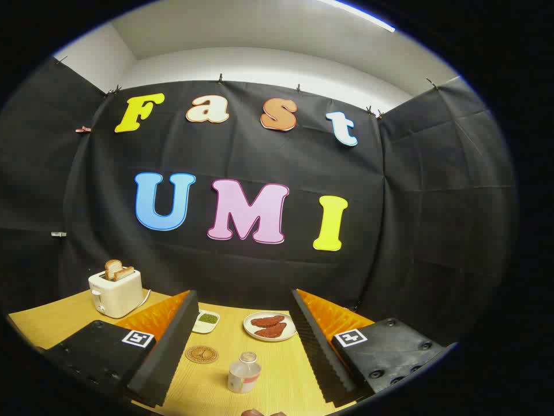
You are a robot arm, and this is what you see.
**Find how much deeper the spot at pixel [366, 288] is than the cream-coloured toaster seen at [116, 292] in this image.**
55.4 cm

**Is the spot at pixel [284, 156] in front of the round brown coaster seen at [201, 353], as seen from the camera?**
no

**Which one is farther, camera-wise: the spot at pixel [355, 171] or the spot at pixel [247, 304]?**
the spot at pixel [355, 171]

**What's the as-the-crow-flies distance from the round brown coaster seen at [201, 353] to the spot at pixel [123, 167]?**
99.5 cm

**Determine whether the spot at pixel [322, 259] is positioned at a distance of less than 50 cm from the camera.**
no

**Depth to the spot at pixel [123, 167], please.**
71.5 cm

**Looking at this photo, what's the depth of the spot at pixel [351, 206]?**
91.6 cm

